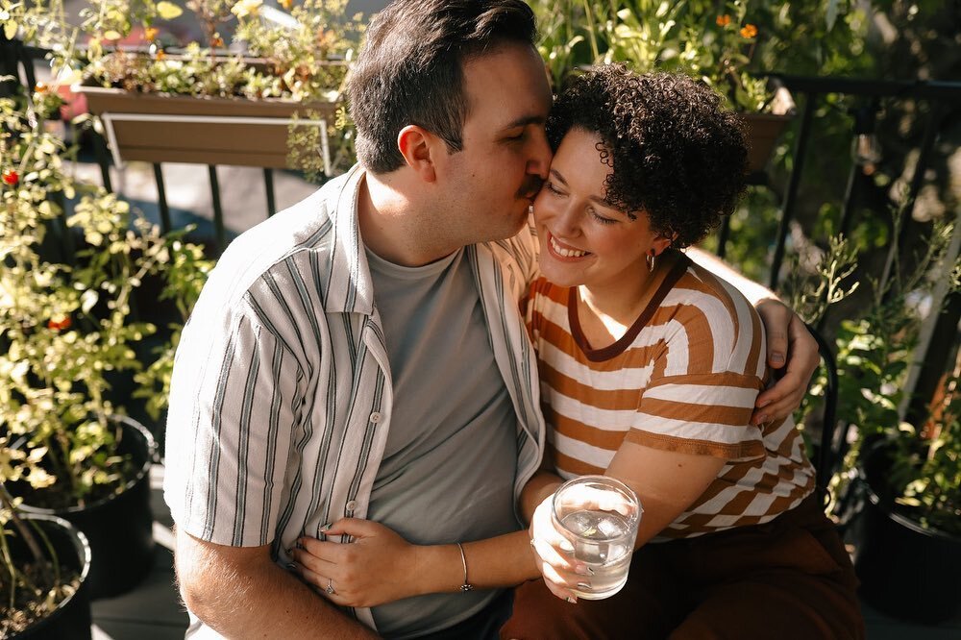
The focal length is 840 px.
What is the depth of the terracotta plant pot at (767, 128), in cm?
220.5
